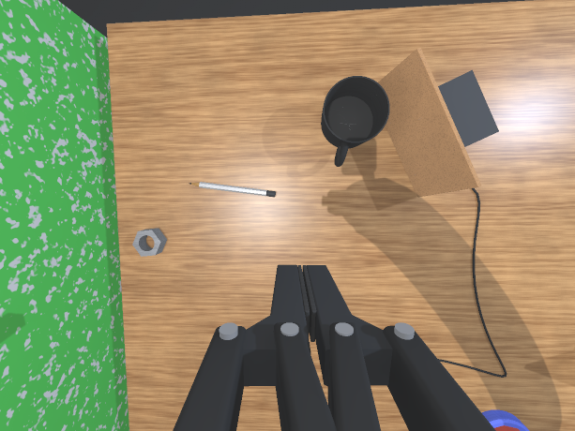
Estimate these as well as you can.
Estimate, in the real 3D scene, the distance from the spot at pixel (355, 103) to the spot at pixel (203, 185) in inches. 10
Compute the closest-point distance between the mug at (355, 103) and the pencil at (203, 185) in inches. 4
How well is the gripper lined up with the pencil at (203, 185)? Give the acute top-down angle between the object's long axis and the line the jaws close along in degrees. 7
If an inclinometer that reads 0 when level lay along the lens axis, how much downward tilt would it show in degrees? 84
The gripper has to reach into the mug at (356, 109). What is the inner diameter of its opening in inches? 3
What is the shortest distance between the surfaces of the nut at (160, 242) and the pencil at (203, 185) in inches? 3
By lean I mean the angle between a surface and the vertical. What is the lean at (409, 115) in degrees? 22
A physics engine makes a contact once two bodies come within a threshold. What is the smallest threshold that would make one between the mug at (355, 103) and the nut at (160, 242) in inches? 11
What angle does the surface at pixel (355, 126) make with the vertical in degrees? 90
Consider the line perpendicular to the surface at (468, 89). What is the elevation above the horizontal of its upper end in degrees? 90
